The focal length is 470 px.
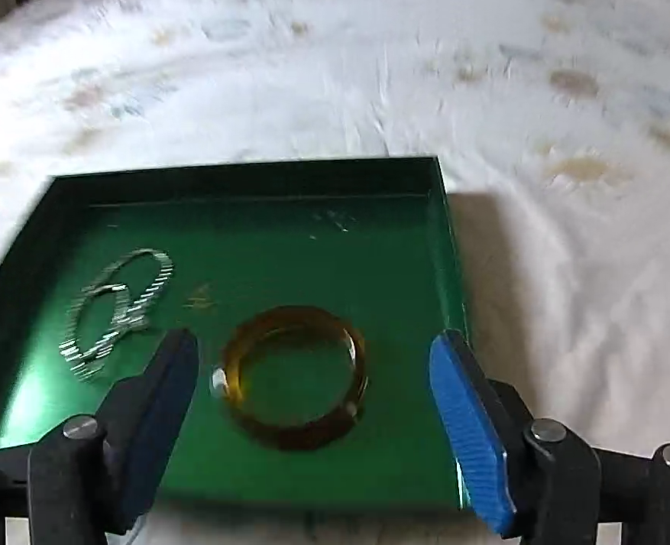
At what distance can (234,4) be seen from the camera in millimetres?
696

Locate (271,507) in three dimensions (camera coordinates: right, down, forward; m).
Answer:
(-0.028, 0.110, 0.198)

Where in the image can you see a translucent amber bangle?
(296, 377)

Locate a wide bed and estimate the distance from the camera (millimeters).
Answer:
(533, 120), 375 millimeters

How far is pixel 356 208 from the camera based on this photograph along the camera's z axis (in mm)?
320

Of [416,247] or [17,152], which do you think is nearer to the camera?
[416,247]

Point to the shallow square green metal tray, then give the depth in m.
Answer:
(445, 218), 0.271 m

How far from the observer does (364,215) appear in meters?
0.32

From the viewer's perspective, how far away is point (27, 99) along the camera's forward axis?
53.3 cm

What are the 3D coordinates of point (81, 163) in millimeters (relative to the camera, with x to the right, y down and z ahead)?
(-244, -100, 399)

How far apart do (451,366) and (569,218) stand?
240mm

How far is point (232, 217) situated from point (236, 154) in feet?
0.27

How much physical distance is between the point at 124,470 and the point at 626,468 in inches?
3.45

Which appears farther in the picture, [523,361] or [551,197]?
[551,197]

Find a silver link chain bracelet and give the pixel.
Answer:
(116, 306)

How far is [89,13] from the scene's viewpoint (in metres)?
0.85

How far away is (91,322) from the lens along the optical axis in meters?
0.27

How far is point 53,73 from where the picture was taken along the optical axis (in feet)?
1.93

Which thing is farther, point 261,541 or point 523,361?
point 523,361

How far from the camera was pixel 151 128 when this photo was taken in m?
0.43

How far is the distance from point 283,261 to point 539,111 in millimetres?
274
